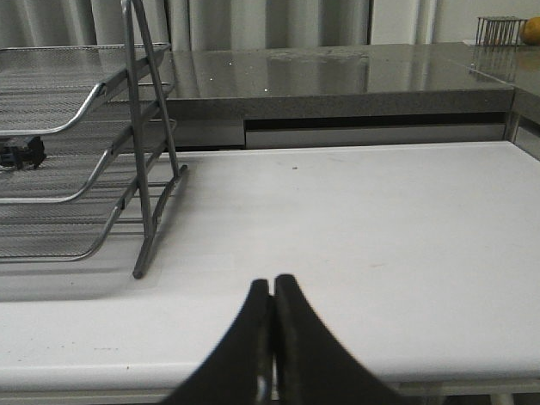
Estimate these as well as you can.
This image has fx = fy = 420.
Between the spot at pixel x=218, y=240 and the spot at pixel x=206, y=31, the nearer to the camera turns out to be the spot at pixel x=218, y=240.
Of the pair the spot at pixel x=259, y=248 and the spot at pixel x=309, y=24, the one farther out is the spot at pixel x=309, y=24.
In camera coordinates, the spot at pixel x=205, y=39 has a depth of 1.185 metres.
The spot at pixel x=313, y=147 sits 0.765 metres from the camera.
From where the picture was taken, the spot at pixel x=20, y=283 is about 0.440 metres away.
The estimated distance from the spot at pixel x=309, y=24 to the spot at pixel x=20, y=283 is 0.994 metres.
